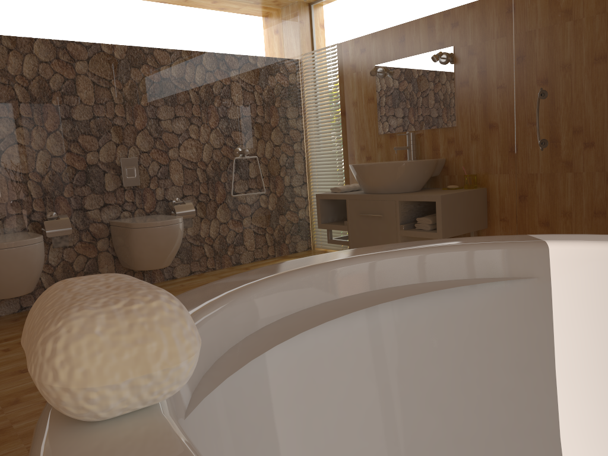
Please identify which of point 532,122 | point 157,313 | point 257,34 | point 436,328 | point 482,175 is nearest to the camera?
point 157,313

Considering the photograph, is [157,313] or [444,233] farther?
[444,233]

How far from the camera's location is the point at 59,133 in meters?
3.42

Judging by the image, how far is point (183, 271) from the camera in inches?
159

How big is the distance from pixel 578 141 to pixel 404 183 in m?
1.20

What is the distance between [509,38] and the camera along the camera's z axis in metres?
3.19

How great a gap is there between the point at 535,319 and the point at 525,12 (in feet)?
6.55

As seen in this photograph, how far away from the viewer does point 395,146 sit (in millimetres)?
3981

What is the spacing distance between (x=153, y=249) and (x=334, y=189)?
4.59 feet

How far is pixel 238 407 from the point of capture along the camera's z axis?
0.59 meters

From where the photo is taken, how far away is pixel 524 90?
2400 mm

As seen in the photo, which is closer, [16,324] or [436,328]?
[436,328]

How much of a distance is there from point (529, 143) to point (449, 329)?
74.0 inches

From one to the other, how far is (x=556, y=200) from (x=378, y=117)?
6.08 ft

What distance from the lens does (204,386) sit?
0.50 metres

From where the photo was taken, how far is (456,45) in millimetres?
3463

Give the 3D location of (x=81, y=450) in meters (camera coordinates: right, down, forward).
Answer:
(-0.12, 0.12, 0.29)

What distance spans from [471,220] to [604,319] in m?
2.65

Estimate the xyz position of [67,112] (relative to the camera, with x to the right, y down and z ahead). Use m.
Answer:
(-1.54, -0.76, 3.44)

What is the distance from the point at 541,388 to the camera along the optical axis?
2.68ft

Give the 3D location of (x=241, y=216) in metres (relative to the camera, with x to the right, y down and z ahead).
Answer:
(-0.51, -0.10, 4.35)

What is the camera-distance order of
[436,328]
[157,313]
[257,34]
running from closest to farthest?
1. [157,313]
2. [436,328]
3. [257,34]

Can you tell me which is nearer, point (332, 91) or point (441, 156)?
point (441, 156)
